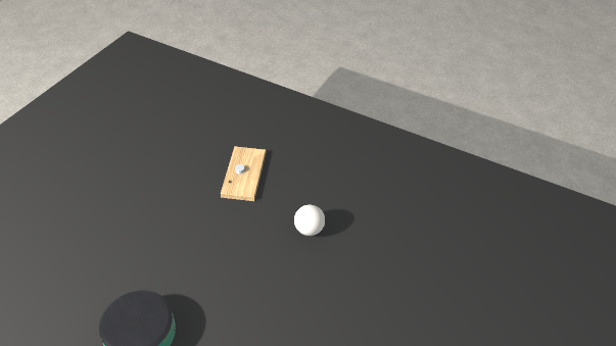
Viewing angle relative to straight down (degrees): 43
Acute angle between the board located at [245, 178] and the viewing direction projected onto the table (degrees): 5
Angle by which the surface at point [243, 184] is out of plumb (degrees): 90
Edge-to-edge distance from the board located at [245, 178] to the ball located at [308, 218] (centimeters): 7
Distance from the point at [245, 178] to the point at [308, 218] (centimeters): 14
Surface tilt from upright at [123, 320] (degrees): 90
